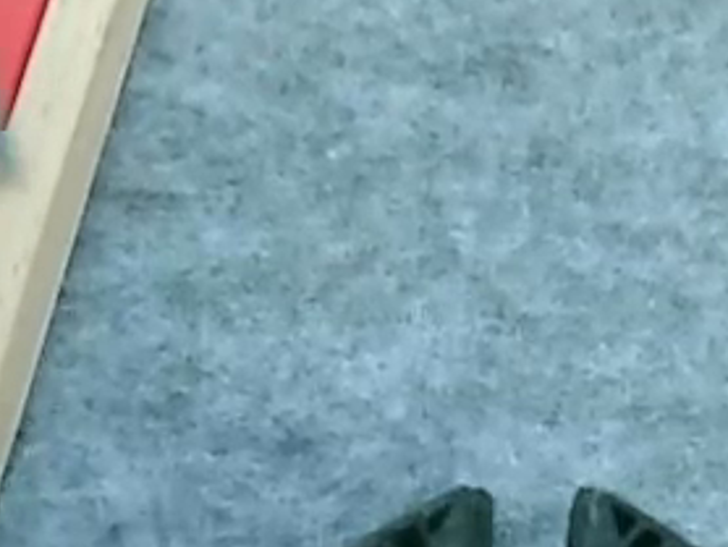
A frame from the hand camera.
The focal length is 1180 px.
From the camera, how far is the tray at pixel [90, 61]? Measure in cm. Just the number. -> 17.3
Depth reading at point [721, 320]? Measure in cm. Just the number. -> 15.3
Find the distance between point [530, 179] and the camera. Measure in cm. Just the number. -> 16.4
